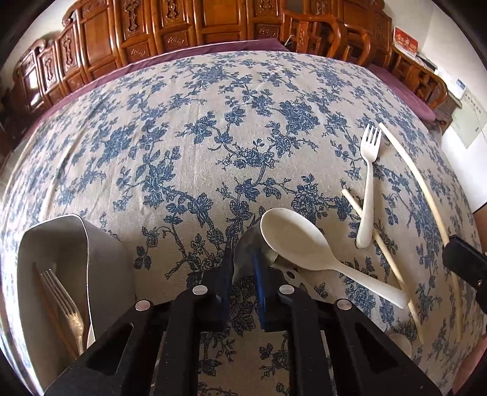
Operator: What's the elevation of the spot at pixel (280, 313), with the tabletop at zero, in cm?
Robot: It's 5.3 centimeters up.
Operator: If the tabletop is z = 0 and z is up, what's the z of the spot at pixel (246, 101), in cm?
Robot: It's 0.0 centimeters up.
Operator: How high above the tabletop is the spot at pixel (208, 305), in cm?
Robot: Its height is 4.9 centimeters.
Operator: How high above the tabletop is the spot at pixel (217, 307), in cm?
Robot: Its height is 5.0 centimeters.
